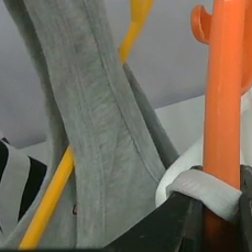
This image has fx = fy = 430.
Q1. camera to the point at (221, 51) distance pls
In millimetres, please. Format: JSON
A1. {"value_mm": 118}

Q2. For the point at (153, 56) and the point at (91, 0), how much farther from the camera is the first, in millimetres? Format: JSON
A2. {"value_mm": 406}

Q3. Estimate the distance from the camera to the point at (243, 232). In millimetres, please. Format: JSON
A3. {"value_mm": 87}

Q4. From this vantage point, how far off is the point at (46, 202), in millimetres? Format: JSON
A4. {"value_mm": 212}

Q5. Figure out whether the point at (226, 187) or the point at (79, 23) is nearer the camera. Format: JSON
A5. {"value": "point at (226, 187)"}

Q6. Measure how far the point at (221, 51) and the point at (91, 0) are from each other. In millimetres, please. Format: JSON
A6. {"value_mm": 102}

